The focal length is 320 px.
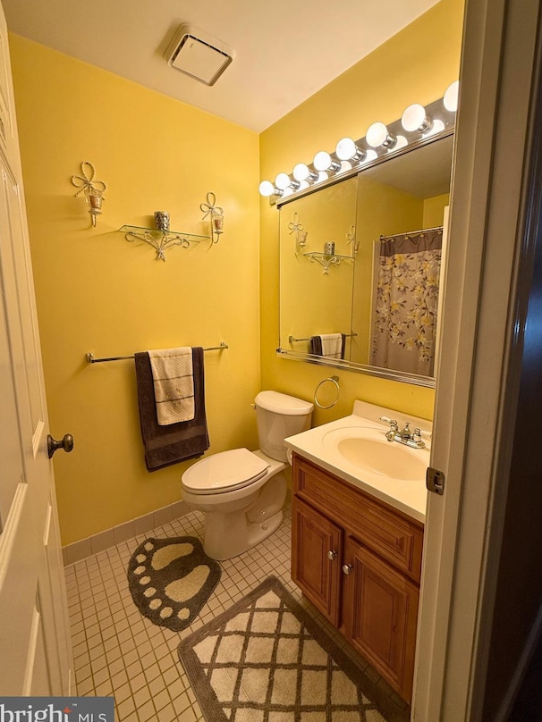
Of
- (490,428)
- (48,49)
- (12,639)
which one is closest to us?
(12,639)

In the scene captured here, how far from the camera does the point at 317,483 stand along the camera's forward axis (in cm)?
124

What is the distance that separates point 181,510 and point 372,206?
2080mm

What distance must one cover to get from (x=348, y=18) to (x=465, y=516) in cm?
178

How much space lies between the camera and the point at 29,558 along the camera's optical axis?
1.97 ft

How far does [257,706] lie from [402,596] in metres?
0.63

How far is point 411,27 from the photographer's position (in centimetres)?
124

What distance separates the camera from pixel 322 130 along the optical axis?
1646 millimetres

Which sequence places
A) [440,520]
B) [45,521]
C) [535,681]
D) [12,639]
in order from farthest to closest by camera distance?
[535,681]
[45,521]
[440,520]
[12,639]

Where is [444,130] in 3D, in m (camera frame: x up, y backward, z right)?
(0.87, -1.17, 0.66)

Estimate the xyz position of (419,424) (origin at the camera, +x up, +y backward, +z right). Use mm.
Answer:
(-269, -1337, 628)

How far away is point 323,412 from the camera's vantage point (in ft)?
6.07

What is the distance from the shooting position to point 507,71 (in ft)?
1.71

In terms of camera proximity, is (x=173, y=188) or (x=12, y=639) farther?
(x=173, y=188)

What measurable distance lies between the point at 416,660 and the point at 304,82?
2302 millimetres

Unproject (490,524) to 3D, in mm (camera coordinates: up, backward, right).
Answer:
(-324, -626, 435)

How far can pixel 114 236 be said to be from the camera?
1633 mm

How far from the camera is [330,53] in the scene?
4.58ft

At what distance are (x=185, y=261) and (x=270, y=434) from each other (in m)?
1.15

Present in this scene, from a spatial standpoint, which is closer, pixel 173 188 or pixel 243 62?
pixel 243 62

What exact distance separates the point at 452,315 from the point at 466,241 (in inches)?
5.6

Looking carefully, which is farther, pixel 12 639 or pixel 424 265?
pixel 424 265

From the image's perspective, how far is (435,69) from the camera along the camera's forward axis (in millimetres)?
1199
